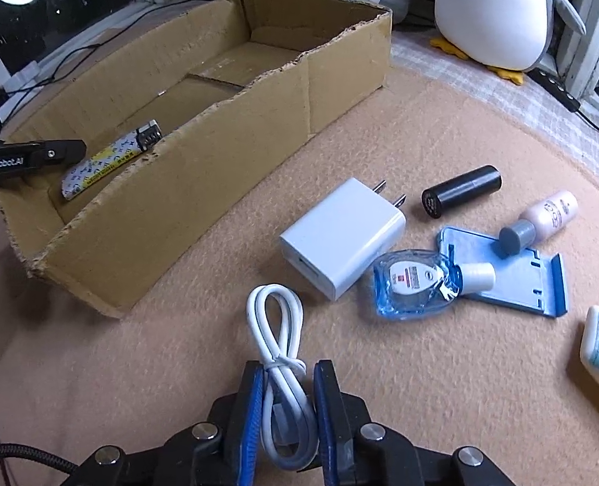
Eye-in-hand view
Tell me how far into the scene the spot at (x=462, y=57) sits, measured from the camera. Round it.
26 cm
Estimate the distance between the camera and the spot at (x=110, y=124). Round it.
23 cm
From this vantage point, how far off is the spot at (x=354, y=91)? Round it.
19 cm
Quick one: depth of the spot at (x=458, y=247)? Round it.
15 cm
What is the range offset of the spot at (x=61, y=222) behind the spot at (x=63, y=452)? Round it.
7 cm
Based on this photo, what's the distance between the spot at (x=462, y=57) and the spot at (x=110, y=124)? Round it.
34 cm
